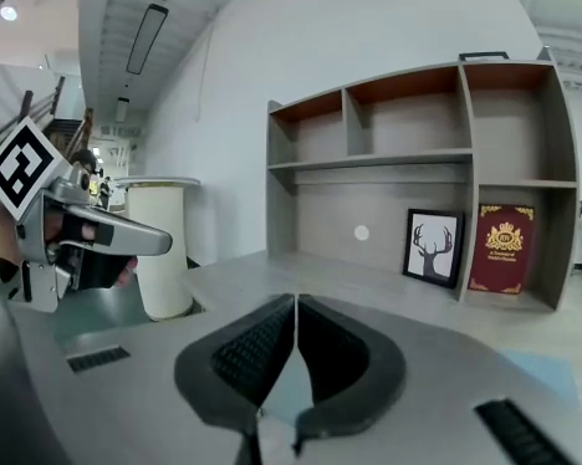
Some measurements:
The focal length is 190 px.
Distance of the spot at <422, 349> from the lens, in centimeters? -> 23.2
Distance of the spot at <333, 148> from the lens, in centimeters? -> 60.8
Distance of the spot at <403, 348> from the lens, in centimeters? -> 24.4
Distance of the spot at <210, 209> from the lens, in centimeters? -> 124.8
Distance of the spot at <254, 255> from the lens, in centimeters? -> 71.7
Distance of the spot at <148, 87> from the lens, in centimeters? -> 224.6
